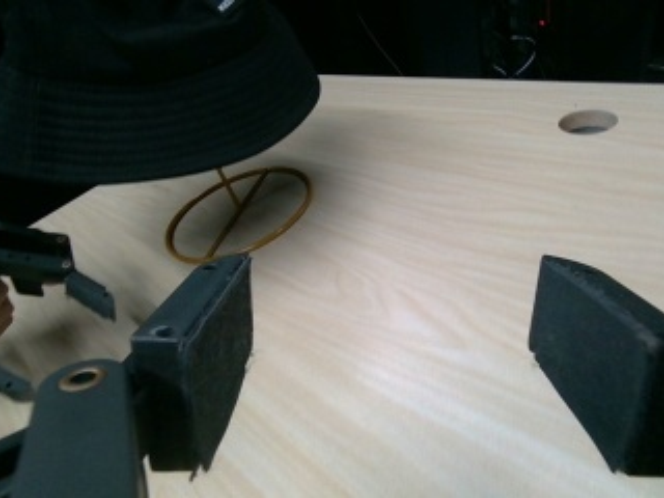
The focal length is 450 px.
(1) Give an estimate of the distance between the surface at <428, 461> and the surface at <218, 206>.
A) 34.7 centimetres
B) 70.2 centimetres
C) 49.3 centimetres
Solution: A) 34.7 centimetres
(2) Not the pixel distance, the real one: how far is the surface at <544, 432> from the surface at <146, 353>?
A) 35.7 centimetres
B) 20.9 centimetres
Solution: B) 20.9 centimetres
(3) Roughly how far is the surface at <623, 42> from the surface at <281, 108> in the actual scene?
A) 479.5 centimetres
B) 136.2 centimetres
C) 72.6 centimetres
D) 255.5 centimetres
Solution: B) 136.2 centimetres
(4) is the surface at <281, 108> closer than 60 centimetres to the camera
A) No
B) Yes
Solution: B) Yes
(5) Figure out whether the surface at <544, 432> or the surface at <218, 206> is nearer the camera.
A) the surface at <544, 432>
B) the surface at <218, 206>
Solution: A) the surface at <544, 432>
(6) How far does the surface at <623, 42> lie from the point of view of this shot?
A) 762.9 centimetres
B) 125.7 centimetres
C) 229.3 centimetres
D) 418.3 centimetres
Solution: B) 125.7 centimetres
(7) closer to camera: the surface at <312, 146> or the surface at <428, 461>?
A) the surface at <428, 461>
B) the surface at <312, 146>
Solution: A) the surface at <428, 461>
